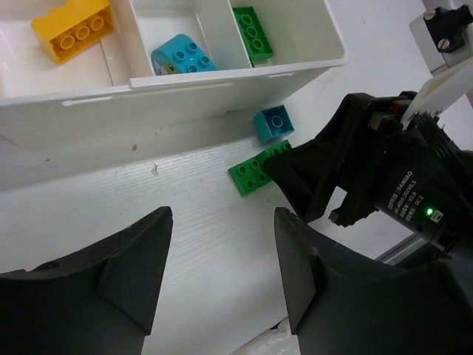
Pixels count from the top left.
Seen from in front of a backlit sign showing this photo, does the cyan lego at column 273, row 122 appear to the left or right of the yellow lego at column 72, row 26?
Right.
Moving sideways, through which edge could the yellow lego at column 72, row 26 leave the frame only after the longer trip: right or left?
Right.
